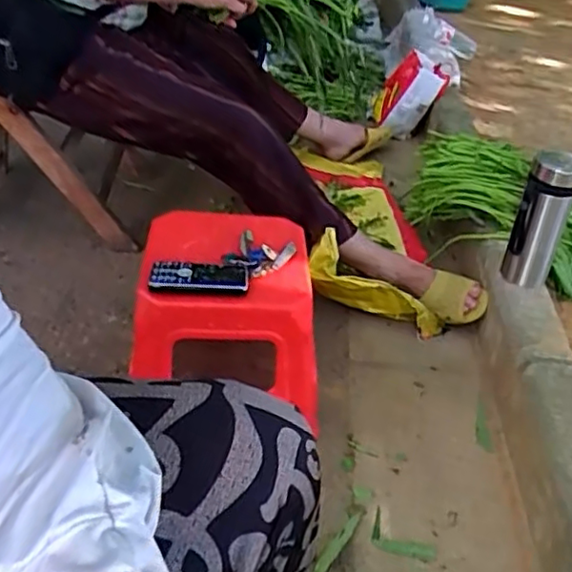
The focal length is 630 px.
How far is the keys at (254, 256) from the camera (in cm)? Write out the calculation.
Opposite edges: (221, 261), (296, 249)
Actual size ~ 10.6 cm
Apparent size = sqrt((296 - 221)**2 + (261 - 249)**2) = 76 px
Depth = focal length * actual size / apparent size = 630 * 10.6 / 76 = 87.9 cm
